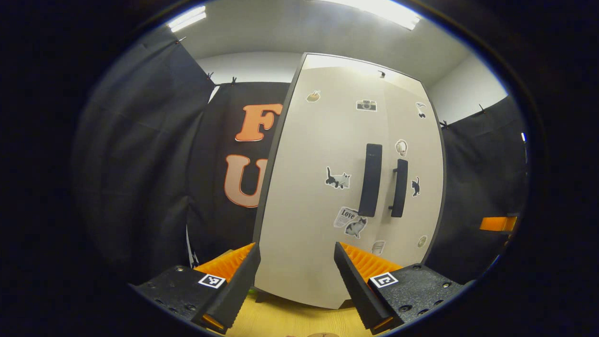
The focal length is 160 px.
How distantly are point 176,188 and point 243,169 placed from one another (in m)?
0.46

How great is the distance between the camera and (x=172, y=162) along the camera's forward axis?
2.114ft

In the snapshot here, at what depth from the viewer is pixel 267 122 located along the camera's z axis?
2.963ft

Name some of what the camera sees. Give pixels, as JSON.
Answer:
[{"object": "cabinet", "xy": [328, 155]}]

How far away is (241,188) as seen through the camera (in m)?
0.88

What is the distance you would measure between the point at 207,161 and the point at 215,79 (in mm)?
800

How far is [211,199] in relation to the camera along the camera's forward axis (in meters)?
0.86

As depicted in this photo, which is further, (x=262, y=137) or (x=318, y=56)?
(x=262, y=137)

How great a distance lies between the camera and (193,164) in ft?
2.64

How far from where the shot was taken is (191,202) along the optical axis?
78.4cm

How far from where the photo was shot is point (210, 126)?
86.8 centimetres

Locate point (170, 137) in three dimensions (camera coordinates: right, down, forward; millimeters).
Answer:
(-703, -198, 594)

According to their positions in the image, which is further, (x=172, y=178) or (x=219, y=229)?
(x=219, y=229)

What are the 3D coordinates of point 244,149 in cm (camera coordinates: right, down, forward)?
(-33.6, -13.1, 89.1)

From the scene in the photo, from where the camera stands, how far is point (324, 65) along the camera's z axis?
43.3 cm

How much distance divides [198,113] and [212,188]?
58.4 cm

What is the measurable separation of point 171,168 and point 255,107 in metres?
0.68

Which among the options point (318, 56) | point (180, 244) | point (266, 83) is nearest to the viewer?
point (318, 56)
